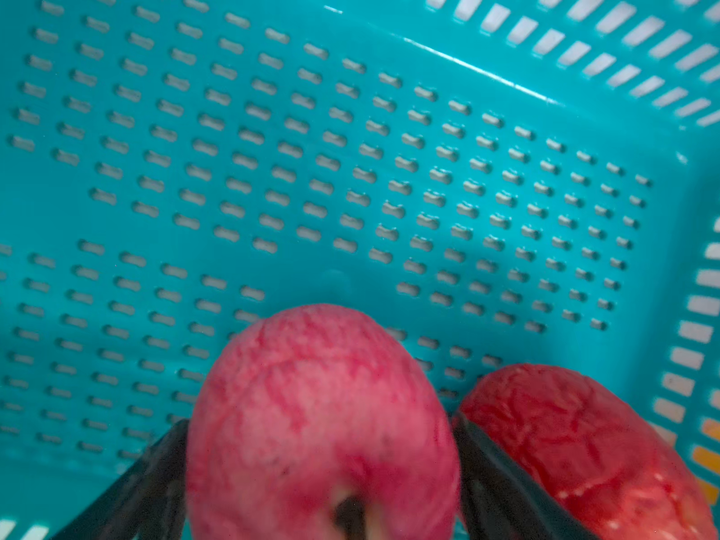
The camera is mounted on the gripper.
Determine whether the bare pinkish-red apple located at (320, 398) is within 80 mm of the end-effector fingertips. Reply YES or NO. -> YES
